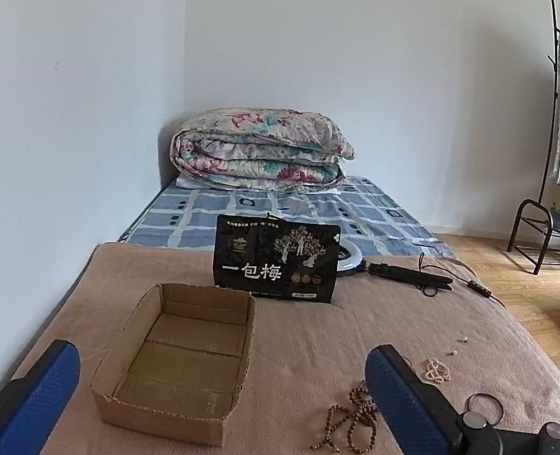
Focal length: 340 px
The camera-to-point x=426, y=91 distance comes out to 1.76 meters.
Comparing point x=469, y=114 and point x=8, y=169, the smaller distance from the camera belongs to point x=8, y=169.
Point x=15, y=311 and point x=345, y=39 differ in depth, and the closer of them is point x=15, y=311.
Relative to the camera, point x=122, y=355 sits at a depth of 0.40 meters.
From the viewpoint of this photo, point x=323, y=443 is 0.35 meters away.
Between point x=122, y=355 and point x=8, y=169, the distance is 0.32 meters.
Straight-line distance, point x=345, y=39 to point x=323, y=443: 1.81 meters.
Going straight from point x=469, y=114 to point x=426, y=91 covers 0.34 meters.
